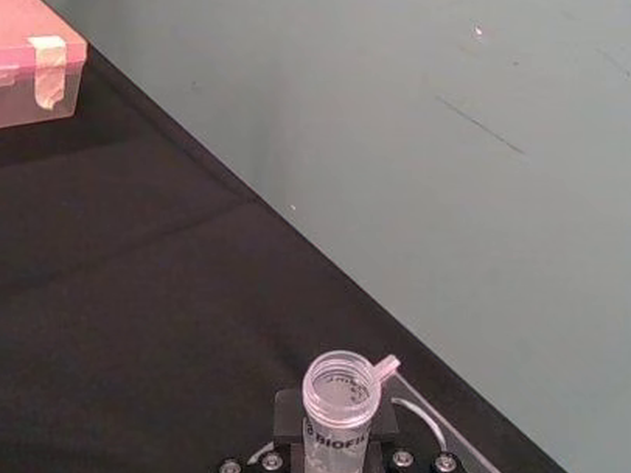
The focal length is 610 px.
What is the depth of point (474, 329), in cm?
75.3
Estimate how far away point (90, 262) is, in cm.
31.7
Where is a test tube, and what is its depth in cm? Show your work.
Position in the image: (341, 388)
Edge pixels: (305, 441), (366, 441)
Span in the image = 366 - 305 = 61 px
True span ≈ 1.4 cm
Depth = focal length · true span / span in the image = 610 · 1.4 / 61 = 14.0 cm
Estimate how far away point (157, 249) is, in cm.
34.0
